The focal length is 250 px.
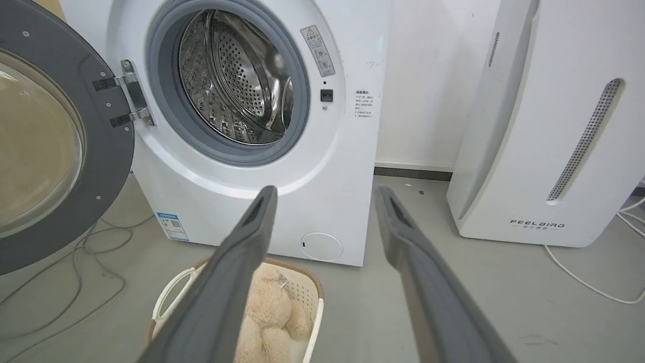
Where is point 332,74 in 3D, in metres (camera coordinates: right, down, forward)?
(0.021, -0.179, 0.426)

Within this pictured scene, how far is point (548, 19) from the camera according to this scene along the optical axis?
1.403 feet

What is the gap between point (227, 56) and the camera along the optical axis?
2.661 feet

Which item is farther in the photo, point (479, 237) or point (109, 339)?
point (479, 237)

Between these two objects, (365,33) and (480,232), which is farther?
(480,232)

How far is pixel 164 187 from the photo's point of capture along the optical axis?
646 millimetres

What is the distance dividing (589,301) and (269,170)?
85.1 cm

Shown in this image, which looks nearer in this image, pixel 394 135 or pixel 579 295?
pixel 579 295

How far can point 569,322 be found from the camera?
545mm

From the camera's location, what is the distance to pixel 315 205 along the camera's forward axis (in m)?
0.574

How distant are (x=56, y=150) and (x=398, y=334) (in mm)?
761

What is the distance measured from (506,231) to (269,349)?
2.323ft

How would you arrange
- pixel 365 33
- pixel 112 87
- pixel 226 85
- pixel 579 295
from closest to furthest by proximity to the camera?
pixel 365 33
pixel 112 87
pixel 579 295
pixel 226 85

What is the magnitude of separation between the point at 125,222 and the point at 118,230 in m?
0.043

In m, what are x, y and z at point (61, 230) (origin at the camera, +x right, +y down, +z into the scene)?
(-0.498, 0.099, 0.458)

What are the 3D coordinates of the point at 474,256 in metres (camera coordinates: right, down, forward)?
(0.452, 0.228, 0.718)

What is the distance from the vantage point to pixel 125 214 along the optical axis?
3.070ft

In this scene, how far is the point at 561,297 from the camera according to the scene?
1.953 ft

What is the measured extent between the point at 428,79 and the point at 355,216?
1.864ft

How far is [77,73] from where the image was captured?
1.372 ft

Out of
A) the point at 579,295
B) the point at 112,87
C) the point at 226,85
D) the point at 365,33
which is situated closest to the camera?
the point at 365,33

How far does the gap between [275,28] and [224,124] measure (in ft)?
1.604

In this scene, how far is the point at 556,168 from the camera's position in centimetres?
56.8
